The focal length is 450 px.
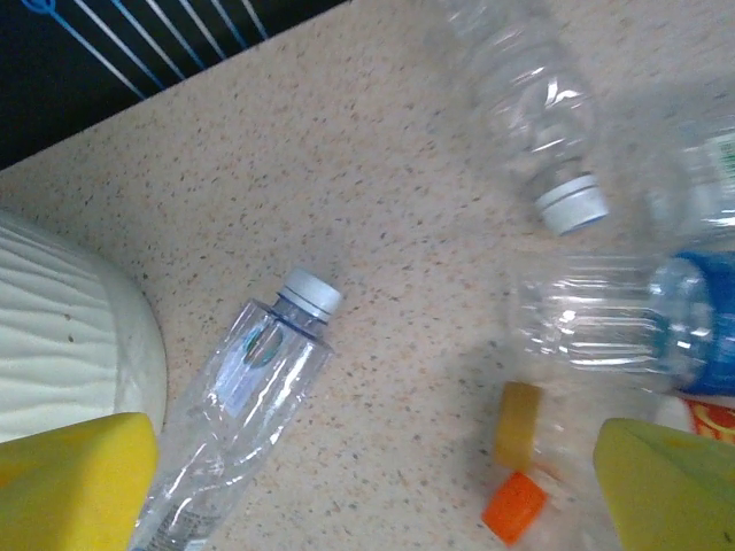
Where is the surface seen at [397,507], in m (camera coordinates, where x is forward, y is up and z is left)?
(0.238, -0.125, -0.016)

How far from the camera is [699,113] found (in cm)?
25.5

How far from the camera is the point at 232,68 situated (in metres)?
0.34

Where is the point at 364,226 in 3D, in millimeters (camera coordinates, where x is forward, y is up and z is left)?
(281, 30, 2)

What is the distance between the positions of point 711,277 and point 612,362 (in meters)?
0.05

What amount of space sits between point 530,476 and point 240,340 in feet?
0.53

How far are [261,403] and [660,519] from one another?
0.622 feet

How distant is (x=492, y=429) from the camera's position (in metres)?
0.24

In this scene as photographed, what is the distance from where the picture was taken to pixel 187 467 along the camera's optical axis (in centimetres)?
23.1

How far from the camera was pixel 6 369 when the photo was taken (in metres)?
0.18

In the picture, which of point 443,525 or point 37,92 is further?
point 37,92

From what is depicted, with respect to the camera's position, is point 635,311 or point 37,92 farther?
point 37,92

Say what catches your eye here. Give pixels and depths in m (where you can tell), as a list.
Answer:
- clear white-capped bottle (247,390)
- table (379,230): 0.278 m

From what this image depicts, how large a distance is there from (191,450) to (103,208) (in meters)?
0.20

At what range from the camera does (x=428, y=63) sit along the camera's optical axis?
11.81 inches

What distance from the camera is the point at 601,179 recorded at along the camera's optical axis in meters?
0.26

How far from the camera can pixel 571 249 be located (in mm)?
251

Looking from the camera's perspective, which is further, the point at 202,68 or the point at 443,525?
the point at 202,68
